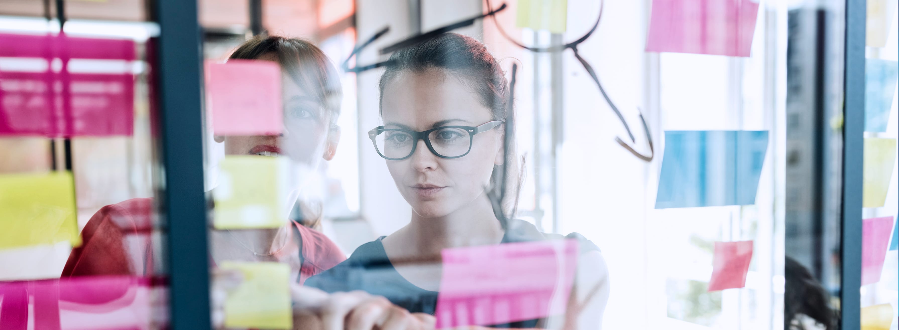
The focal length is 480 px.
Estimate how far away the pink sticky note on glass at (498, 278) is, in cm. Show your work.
Opposite edges: (439, 290), (574, 278)
Actual size ~ 23.5 cm
Size in pixels = sqrt((574 - 439)**2 + (290 - 278)**2) = 136 px
Distance from the camera = focal length * actual size / size in pixels = 480 * 23.5 / 136 = 82.9 cm
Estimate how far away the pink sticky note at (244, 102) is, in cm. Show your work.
Opposite edges: (207, 97), (282, 97)
Actual size ~ 9.9 cm
Size in pixels = 282 - 207 = 75 px
Distance from the camera = focal length * actual size / size in pixels = 480 * 9.9 / 75 = 63.4 cm
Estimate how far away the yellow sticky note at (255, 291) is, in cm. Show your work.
Opposite edges: (223, 301), (291, 301)
Actual size ~ 9.2 cm
Size in pixels = 291 - 223 = 68 px
Distance from the camera = focal length * actual size / size in pixels = 480 * 9.2 / 68 = 64.9 cm
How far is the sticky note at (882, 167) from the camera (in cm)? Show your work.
Opposite edges: (879, 137), (878, 207)
Actual size ~ 15.4 cm
Size in pixels = sqrt((879 - 878)**2 + (207 - 137)**2) = 70 px
Distance from the camera = focal length * actual size / size in pixels = 480 * 15.4 / 70 = 105.6 cm
